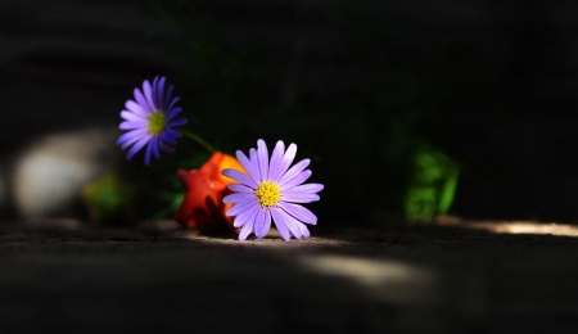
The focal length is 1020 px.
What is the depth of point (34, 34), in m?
0.395
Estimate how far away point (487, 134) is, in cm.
41.3
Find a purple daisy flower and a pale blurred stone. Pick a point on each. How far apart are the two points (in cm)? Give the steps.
Purple daisy flower: pixel (271, 193), depth ≈ 28.1 cm
Pale blurred stone: pixel (61, 170), depth ≈ 38.4 cm
Gap across the image ≈ 8.1 cm
Depth gap = 38.4 − 28.1 = 10.3 cm
Total distance = √(gap across the image² + depth gap²) = √(8.1² + 10.3²) = 13.1 cm
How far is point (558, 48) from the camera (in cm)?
42.4
